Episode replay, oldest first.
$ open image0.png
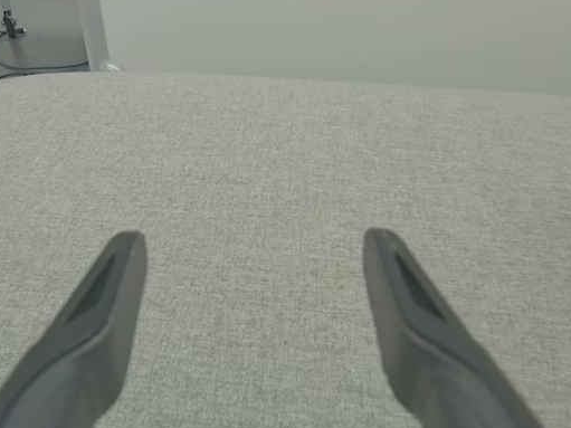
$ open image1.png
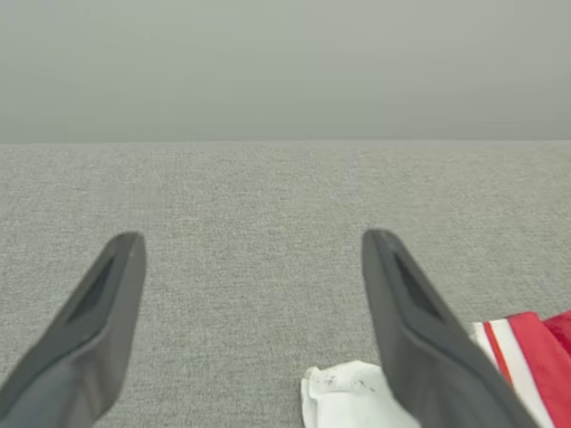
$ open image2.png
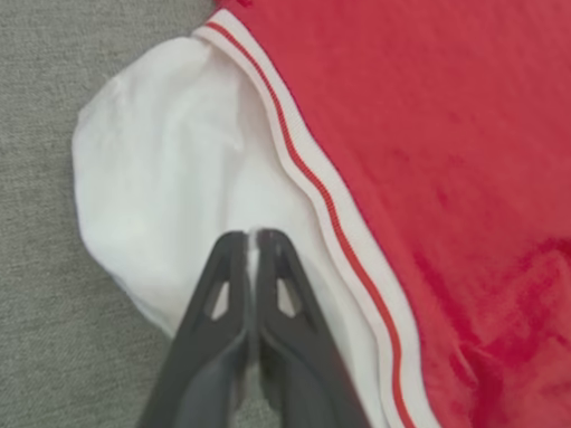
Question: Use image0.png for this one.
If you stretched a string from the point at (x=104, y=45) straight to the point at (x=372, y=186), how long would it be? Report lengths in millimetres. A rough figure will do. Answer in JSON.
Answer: {"estimate_mm": 473}

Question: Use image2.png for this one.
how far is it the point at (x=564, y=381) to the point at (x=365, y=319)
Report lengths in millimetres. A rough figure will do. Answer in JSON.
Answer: {"estimate_mm": 73}

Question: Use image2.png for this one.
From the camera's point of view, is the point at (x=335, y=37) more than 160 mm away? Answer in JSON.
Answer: {"estimate": true}

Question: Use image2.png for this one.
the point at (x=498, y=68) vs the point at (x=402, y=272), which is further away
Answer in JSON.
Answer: {"estimate": "point at (x=498, y=68)"}

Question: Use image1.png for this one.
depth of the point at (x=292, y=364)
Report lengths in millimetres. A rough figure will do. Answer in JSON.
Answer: {"estimate_mm": 233}

